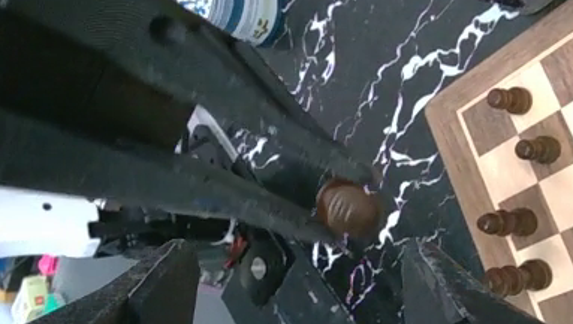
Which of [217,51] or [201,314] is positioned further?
[201,314]

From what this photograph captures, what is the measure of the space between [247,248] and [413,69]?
0.247 meters

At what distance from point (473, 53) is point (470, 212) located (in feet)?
0.353

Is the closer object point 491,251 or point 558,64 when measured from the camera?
point 558,64

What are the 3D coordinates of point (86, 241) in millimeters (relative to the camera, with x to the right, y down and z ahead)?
(-155, 62, 514)

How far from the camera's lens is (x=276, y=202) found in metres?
0.201

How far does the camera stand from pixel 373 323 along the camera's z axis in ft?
1.603

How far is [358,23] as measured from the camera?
50.5cm

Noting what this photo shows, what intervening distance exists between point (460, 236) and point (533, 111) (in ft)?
0.351

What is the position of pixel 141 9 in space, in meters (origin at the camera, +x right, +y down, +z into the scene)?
(-0.039, -0.041, 0.178)

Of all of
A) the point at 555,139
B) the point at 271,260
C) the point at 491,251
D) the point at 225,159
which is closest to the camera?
the point at 555,139

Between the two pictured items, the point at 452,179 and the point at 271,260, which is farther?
the point at 271,260

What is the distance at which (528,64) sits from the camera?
36.1 cm

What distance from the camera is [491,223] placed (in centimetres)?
33.5

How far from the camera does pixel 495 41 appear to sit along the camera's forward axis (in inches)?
16.02

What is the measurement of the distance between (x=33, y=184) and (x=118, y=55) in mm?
41

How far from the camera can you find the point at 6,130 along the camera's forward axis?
170 mm

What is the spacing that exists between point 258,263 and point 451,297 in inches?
19.92

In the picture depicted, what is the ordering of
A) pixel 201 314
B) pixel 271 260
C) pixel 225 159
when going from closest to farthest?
pixel 271 260 < pixel 225 159 < pixel 201 314

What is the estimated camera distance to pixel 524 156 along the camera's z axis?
0.336 m

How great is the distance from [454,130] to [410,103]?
67 mm

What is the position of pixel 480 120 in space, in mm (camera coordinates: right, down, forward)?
(118, -25, 386)

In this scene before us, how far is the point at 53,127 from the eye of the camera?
0.580 ft
